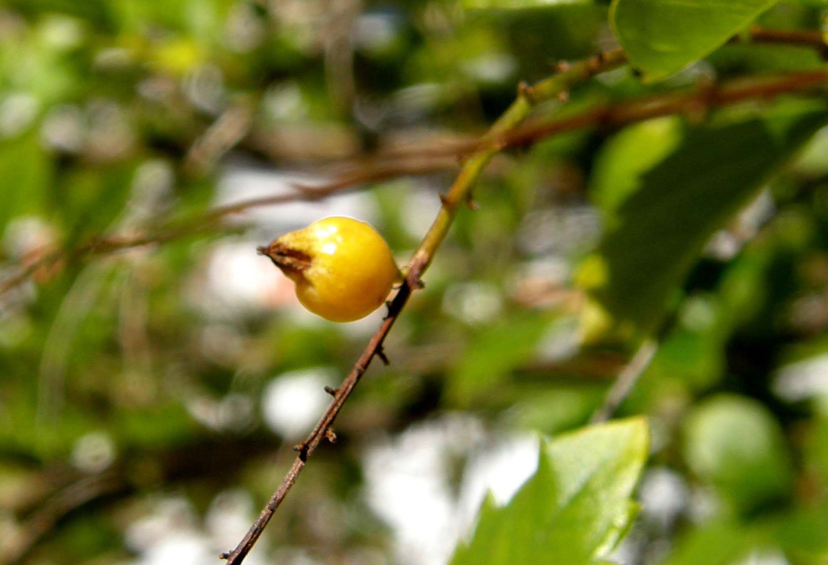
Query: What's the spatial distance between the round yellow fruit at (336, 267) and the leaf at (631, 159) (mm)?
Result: 59 millimetres.
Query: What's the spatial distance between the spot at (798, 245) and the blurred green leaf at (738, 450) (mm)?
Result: 31 millimetres.
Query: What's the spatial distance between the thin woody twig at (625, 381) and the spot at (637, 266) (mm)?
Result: 14 millimetres.
